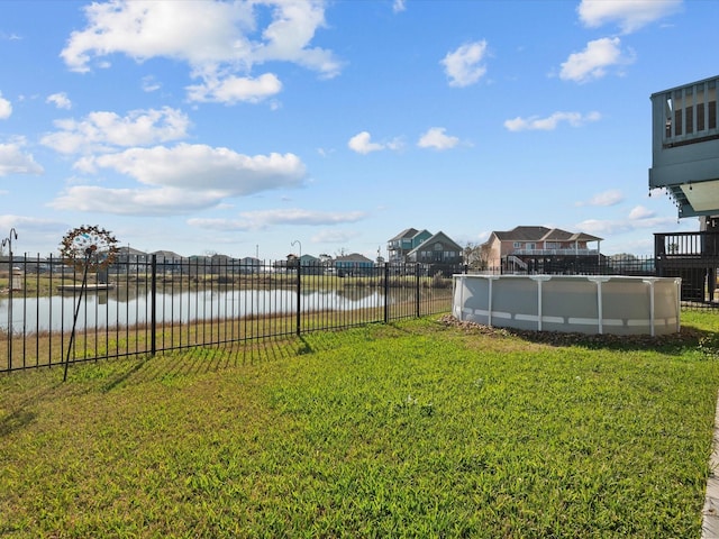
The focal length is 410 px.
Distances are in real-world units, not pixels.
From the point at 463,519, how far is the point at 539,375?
12.4ft

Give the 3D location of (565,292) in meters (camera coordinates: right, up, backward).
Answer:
(4.44, -0.50, -8.93)

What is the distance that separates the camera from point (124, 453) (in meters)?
3.46

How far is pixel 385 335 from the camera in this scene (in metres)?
9.59

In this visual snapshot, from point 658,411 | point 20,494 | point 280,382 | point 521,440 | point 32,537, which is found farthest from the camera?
point 280,382

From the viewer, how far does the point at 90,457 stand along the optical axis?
3.40 metres

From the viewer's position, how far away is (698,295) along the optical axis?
1526 centimetres

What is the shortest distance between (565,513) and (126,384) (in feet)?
17.5

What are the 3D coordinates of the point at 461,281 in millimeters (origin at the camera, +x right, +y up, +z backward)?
(2734, -317, -11156)

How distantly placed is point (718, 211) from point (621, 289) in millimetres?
7758

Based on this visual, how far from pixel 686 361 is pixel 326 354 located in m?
5.94

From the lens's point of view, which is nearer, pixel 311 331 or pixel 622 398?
pixel 622 398

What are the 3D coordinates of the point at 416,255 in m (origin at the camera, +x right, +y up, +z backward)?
(8.86, 2.19, -64.81)

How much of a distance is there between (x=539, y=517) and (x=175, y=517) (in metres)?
2.24

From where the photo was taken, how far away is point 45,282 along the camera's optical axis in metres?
38.7

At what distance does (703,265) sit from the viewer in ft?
43.5

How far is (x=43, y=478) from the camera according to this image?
308 centimetres

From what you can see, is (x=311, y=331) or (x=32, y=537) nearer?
(x=32, y=537)

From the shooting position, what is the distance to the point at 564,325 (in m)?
8.90

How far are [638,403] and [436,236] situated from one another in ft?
195

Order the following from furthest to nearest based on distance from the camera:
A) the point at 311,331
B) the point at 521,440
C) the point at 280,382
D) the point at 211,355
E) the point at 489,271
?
the point at 489,271
the point at 311,331
the point at 211,355
the point at 280,382
the point at 521,440

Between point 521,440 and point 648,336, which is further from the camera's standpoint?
point 648,336

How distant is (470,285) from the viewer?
10742mm
